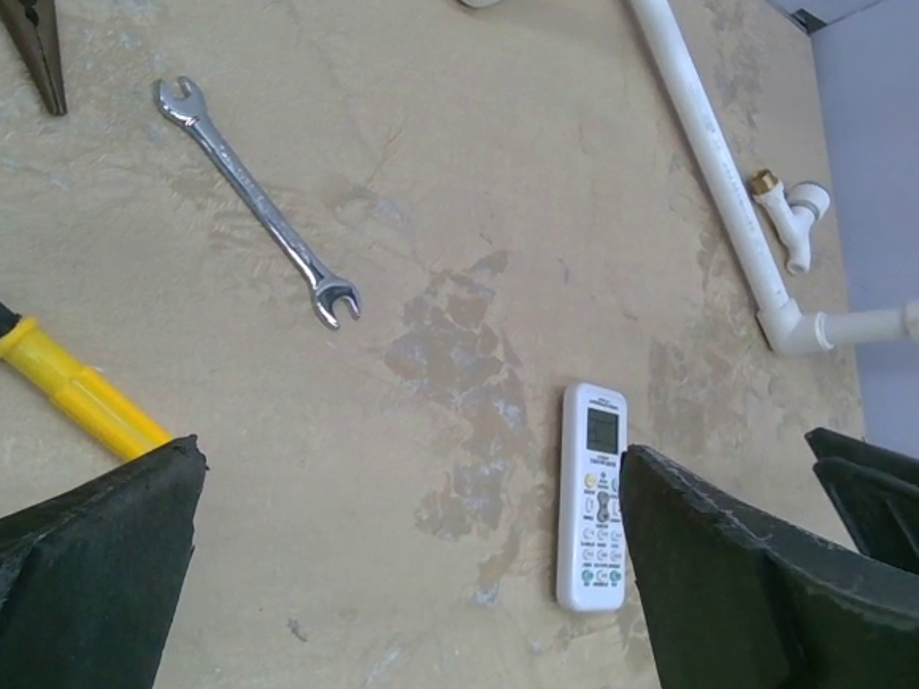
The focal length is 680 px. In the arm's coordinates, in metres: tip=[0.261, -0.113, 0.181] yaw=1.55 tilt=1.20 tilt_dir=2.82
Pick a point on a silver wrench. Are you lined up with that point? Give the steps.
Silver wrench: at (183, 108)
Spot straight below the gripper: (176, 483)
Gap right in the image ≈ -0.017 m
Gap up in the image ≈ 0.161 m
Image right, in the arm's axes = (cos(yaw), sin(yaw)) = (cos(1.55), sin(1.55)) = (0.021, 1.000)
Image up, in the arm's axes = (-sin(yaw), cos(yaw)) = (-1.000, 0.021)
Move = gap right · image right + gap up · image up = -0.017 · (0.021, 1.000) + 0.161 · (-1.000, 0.021) = (-0.161, -0.014) m
Target = tip + move = (0.261, -0.113) + (-0.161, -0.014) = (0.100, -0.127) m
Length of the move = √((-0.161)² + (-0.014)²) = 0.162 m
Lined up (within 0.02 m)? 0.162 ≥ 0.02, so no
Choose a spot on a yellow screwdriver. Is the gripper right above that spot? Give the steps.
Yellow screwdriver: at (80, 392)
Spot straight below the gripper: (176, 483)
Gap right in the image ≈ -0.043 m
Gap up in the image ≈ 0.029 m
Image right, in the arm's axes = (cos(yaw), sin(yaw)) = (cos(1.55), sin(1.55)) = (0.021, 1.000)
Image up, in the arm's axes = (-sin(yaw), cos(yaw)) = (-1.000, 0.021)
Move = gap right · image right + gap up · image up = -0.043 · (0.021, 1.000) + 0.029 · (-1.000, 0.021) = (-0.030, -0.042) m
Target = tip + move = (0.261, -0.113) + (-0.030, -0.042) = (0.231, -0.155) m
Length of the move = √((-0.030)² + (-0.042)²) = 0.052 m
Lined up (within 0.02 m)? 0.052 ≥ 0.02, so no
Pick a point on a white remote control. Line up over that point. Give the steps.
White remote control: at (589, 569)
Spot straight below the gripper: (176, 483)
Gap right in the image ≈ 0.230 m
Gap up in the image ≈ -0.040 m
Image right, in the arm's axes = (cos(yaw), sin(yaw)) = (cos(1.55), sin(1.55)) = (0.021, 1.000)
Image up, in the arm's axes = (-sin(yaw), cos(yaw)) = (-1.000, 0.021)
Move = gap right · image right + gap up · image up = 0.230 · (0.021, 1.000) + (-0.040) · (-1.000, 0.021) = (0.045, 0.229) m
Target = tip + move = (0.261, -0.113) + (0.045, 0.229) = (0.306, 0.116) m
Length of the move = √(0.045² + 0.229²) = 0.233 m
Lined up already (within 0.02 m)? 0.233 ≥ 0.02, so no
